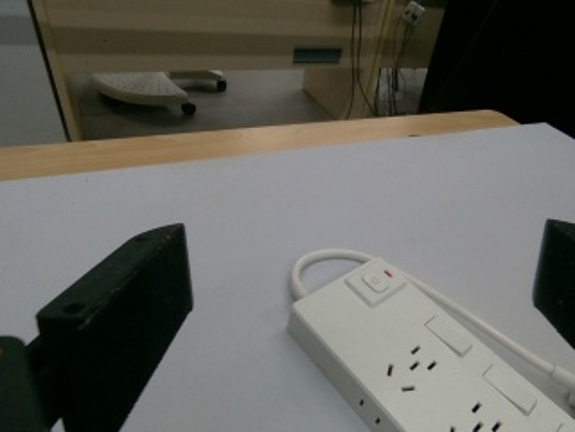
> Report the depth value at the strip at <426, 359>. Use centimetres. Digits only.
22.5
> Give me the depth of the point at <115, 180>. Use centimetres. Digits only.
36.7
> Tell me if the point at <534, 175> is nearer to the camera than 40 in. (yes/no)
Yes.
